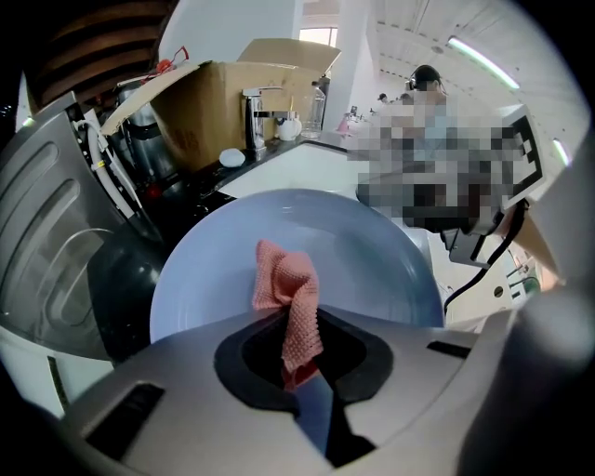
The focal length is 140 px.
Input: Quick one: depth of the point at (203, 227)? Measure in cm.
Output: Approximately 12.2 centimeters.
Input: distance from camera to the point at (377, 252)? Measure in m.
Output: It's 0.147 meters away.
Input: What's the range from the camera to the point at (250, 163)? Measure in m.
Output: About 0.309 meters from the camera.
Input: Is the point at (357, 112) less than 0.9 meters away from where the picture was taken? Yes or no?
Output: no
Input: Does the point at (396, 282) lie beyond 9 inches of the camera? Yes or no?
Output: no
